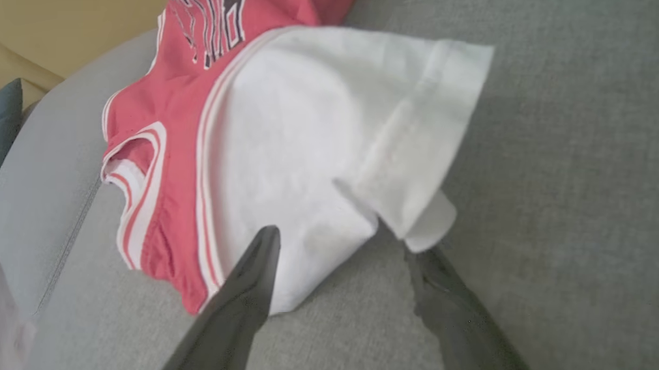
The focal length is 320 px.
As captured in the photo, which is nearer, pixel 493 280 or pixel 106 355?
pixel 493 280

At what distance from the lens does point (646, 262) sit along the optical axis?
0.257ft

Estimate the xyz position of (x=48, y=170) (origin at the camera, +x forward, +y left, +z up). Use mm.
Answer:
(542, 475, 25)

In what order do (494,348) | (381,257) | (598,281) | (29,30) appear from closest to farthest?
(494,348) < (598,281) < (381,257) < (29,30)

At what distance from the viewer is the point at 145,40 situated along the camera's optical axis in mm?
603

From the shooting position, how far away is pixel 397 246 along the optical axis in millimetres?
109

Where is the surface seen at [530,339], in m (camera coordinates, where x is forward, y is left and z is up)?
(0.083, -0.056, -0.043)

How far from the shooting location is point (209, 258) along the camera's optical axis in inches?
4.78

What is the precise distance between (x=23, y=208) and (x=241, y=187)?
26.79 inches

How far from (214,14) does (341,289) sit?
7.38 inches

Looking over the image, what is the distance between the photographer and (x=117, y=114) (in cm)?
30.7

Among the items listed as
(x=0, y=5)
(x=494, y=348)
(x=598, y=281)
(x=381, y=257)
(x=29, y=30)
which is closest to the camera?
(x=494, y=348)

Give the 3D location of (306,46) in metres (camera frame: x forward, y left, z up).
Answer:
(0.096, 0.007, 0.041)

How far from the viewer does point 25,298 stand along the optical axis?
46.0 cm

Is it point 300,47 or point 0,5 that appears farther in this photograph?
point 0,5

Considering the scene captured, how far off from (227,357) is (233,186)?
0.063m

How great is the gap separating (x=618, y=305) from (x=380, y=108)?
0.082 meters

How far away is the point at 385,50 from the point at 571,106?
65 mm

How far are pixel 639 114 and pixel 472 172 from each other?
0.168ft

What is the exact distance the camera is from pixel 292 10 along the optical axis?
6.37 inches

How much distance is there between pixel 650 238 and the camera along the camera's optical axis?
80 millimetres

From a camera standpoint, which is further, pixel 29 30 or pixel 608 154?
pixel 29 30

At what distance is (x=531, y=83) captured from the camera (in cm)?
10.9
